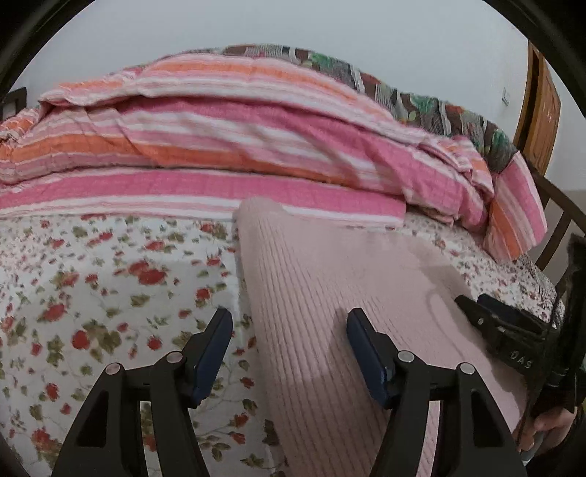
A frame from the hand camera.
From where this photo was taken, how far away is pixel (420, 212), in cm? Leave out the unit.
45.2

Is pixel (376, 82) at a shallower depth than pixel (322, 144)? True or false?
False.

Give an estimate of the distance between pixel (322, 144) and pixel (376, 82). I need it in cm. Leave out the unit.
31.1

what is distance between pixel (299, 353) and pixel (219, 264)
I need it in cm. Leave out the unit.
12.4

Distance from camera to pixel (418, 145): does it exceed 25 cm? True or false?
True.

For the log: distance between pixel (418, 145) and pixel (420, 212), in cm? Leave out the unit.
15.9

What's the depth to pixel (457, 167), in cm? Leave out the unit.
35.7

